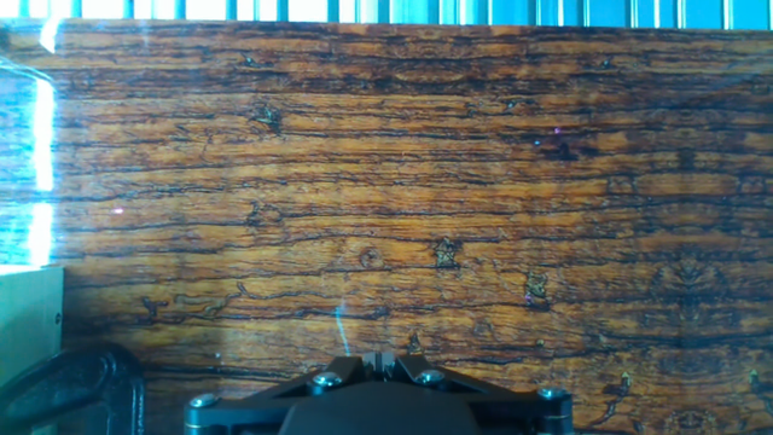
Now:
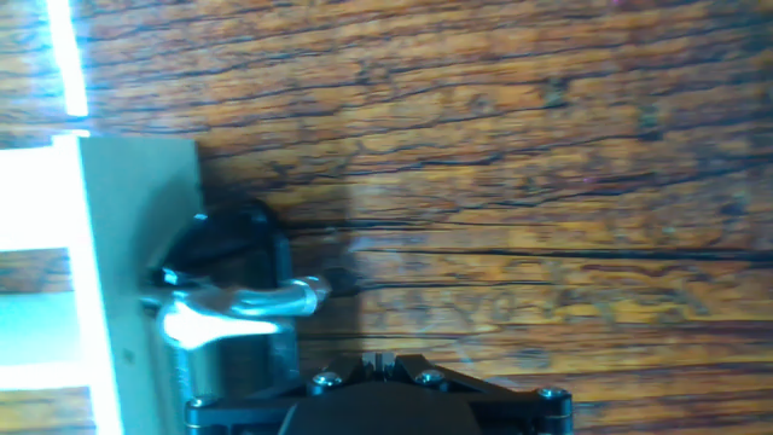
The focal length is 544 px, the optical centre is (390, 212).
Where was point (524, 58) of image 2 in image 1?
[418, 216]
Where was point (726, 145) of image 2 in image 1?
[616, 323]
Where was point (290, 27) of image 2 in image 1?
[184, 161]
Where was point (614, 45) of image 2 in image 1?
[508, 212]
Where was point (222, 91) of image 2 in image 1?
[103, 219]
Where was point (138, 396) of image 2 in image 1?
out of view
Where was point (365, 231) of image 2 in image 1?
[234, 380]
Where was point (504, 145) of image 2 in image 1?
[391, 301]
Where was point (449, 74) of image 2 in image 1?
[343, 224]
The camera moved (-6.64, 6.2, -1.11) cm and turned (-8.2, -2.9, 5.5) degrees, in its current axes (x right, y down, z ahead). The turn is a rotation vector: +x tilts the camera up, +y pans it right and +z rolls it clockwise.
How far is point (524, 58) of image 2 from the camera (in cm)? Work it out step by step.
Same point in image 1: (418, 216)
Lens distortion: small
With the camera's turn undone = (418, 216) rotated by (8.2, 2.9, -5.5) degrees = (443, 134)
Shift in x = 443 - 524 = -81 px
Pixels from centre = 443 - 390 = 53 px
Depth = (focal length · move right - pixels from centre · move ahead) / shift = (544 · (-6.64) - 53 · (-1.11)) / (-81) = (-3612.16 - (-58.83)) / (-81) = -3553.33 / (-81) = 43.9 cm
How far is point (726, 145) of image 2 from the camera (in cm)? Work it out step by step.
Same point in image 1: (616, 323)
Lens distortion: small
With the camera's turn undone = (616, 323) rotated by (8.2, 2.9, -5.5) degrees = (651, 222)
Shift in y = 222 - 145 = 77 px
Pixels from centre = 222 - 212 = 10 px
Depth = (focal length · move down - pixels from centre · move ahead) / shift = (544 · 6.2 - 10 · (-1.11)) / 77 = (3372.8 - (-11.1)) / 77 = 3383.9 / 77 = 43.9 cm
